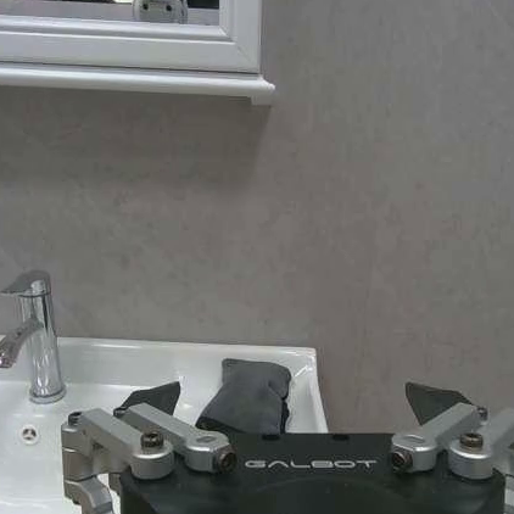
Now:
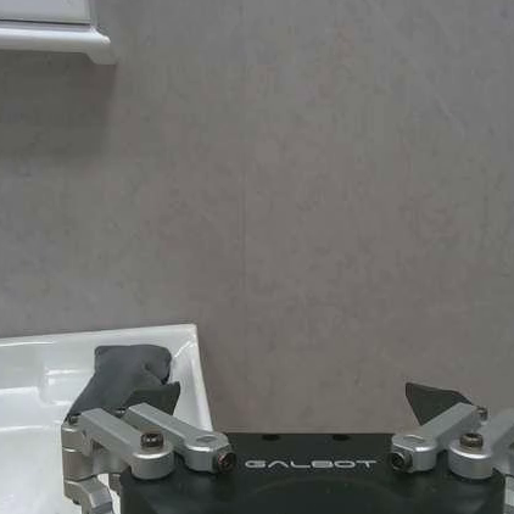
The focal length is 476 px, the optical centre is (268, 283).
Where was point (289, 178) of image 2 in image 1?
[420, 216]
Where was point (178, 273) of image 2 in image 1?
[304, 298]
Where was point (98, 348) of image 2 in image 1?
[224, 361]
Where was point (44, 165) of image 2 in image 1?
[198, 191]
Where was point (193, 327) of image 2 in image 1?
[313, 351]
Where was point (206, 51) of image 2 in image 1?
[353, 95]
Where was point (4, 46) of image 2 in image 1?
[185, 92]
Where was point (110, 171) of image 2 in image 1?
[254, 200]
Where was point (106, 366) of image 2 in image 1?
[232, 378]
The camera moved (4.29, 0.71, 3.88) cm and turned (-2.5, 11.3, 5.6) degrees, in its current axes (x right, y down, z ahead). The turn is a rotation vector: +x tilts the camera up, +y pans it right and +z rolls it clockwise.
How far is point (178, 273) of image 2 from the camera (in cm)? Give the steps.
Same point in image 1: (304, 298)
Lens distortion: small
With the camera's turn undone = (304, 298) rotated by (2.5, -11.3, -5.6) degrees = (210, 278)
Disparity in x = 210 - 178 = 32 px
Pixels from centre = 210 - 268 = -58 px
Depth = (focal length · move right - pixels from centre · move ahead) / disparity = (476 · 4.29 - (-58) · 3.88) / 32 = (2042.04 - (-225.04)) / 32 = 2267.08 / 32 = 70.8 cm
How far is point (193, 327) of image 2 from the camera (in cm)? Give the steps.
Same point in image 1: (313, 351)
Lens distortion: small
With the camera's turn undone = (313, 351) rotated by (2.5, -11.3, -5.6) degrees = (224, 330)
Disparity in x = 224 - 193 = 31 px
Pixels from centre = 224 - 268 = -44 px
Depth = (focal length · move right - pixels from centre · move ahead) / disparity = (476 · 4.29 - (-44) · 3.88) / 31 = (2042.04 - (-170.72)) / 31 = 2212.76 / 31 = 71.4 cm
